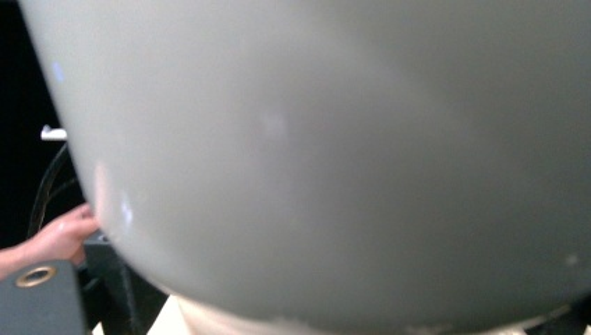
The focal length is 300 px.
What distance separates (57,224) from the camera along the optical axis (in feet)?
1.105

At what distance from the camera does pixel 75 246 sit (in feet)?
1.105

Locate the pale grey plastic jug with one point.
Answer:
(335, 152)
